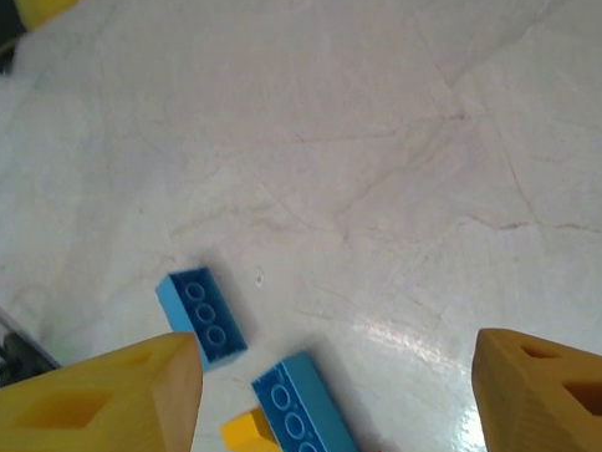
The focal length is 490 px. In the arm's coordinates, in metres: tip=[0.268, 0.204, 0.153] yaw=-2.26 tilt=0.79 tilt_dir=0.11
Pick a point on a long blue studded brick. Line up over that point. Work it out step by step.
Long blue studded brick: pixel (304, 417)
Going straight down, the gripper lands at: (529, 271)
Error right in the image ≈ -0.112 m
Error up in the image ≈ -0.082 m
Image right, in the arm's axes = (cos(yaw), sin(yaw)) = (cos(-2.26), sin(-2.26)) = (-0.636, -0.772)
Image up, in the arm's axes = (-sin(yaw), cos(yaw)) = (0.772, -0.636)
Move = error right × image right + error up × image up = -0.112 × (-0.636, -0.772) + (-0.082) × (0.772, -0.636) = (0.008, 0.139) m
Target = tip + move = (0.268, 0.204) + (0.008, 0.139) = (0.276, 0.343) m
Length of the move = √(0.008² + 0.139²) = 0.139 m
Lined up to begin with (within 0.02 m)? 0.139 ≥ 0.02, so no
